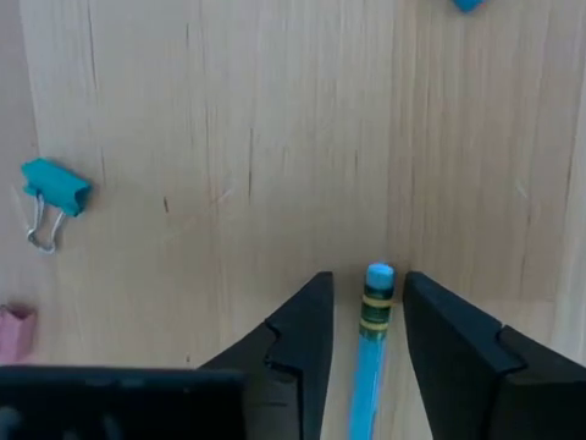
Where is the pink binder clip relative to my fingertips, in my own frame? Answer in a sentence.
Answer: The fingertips will meet the pink binder clip after a gripper-frame move of 0.098 metres left, 0.011 metres down and 0.005 metres back.
